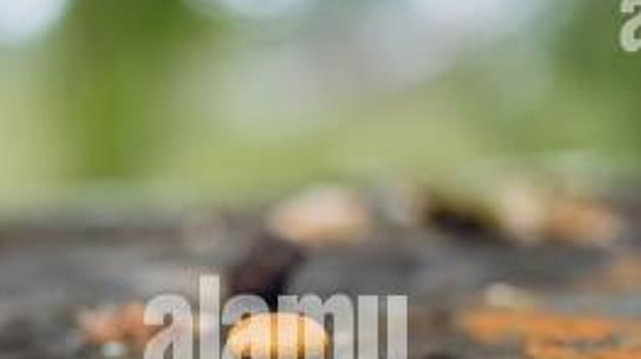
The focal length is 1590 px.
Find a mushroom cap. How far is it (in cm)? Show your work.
Position in the image: (276, 338)
Endpoints: (227, 340), (327, 338)
Apparent size = √((327 − 227)² + (340 − 338)²) = 100 px
Physical size ≈ 1.5 cm
Distance from the camera = focal length × physical size / apparent size = 1590 × 1.5 / 100 = 23.9 cm
